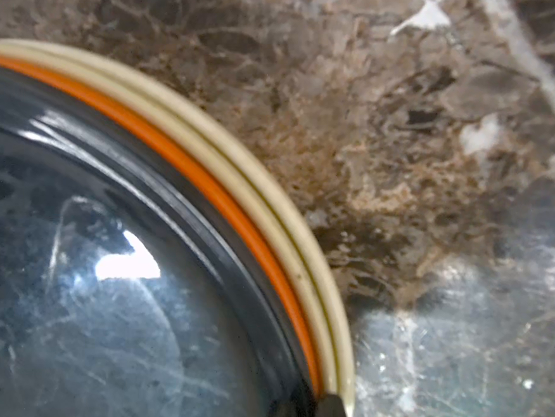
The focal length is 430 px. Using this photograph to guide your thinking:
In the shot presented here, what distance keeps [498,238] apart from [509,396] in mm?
44

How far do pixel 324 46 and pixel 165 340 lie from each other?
0.080 metres

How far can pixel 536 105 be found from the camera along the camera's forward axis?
0.272 ft

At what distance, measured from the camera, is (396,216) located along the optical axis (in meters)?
0.102

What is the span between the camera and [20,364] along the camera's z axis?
13.4cm

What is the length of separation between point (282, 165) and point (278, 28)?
0.030 m

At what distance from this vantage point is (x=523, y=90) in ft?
0.271

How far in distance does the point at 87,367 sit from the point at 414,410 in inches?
3.67

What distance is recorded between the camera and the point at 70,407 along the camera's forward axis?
0.444 feet

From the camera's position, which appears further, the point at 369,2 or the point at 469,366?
the point at 469,366

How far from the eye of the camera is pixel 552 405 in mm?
109

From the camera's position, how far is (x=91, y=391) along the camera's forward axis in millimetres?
131

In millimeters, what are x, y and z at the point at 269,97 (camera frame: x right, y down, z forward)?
(-1, -25, 99)

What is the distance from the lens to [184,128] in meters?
0.084

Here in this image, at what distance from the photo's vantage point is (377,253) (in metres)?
0.107

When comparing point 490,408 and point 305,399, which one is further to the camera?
point 490,408

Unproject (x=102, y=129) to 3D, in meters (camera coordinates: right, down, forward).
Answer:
(-0.031, -0.014, 0.079)

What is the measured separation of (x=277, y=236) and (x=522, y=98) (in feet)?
0.187

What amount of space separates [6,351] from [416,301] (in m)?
0.118

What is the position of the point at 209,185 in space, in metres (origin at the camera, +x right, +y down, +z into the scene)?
(-0.013, -0.004, 0.083)
